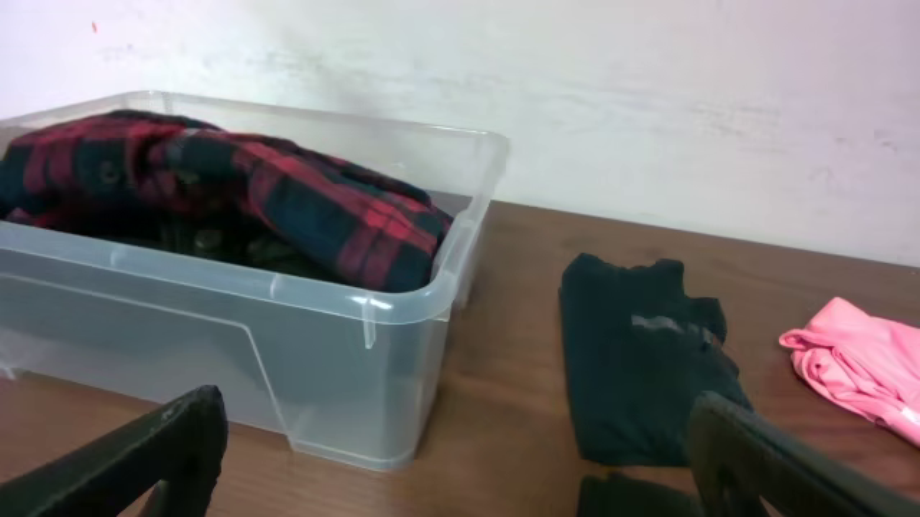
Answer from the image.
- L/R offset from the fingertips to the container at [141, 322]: 16.4 cm left
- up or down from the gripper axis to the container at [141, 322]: down
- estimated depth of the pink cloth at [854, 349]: 34.0 cm
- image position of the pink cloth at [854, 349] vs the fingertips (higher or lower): higher
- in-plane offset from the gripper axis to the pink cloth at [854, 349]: 29.2 cm right, 13.2 cm down
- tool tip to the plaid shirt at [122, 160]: 27.9 cm
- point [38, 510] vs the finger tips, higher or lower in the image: lower
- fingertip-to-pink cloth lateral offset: 29.2 cm right
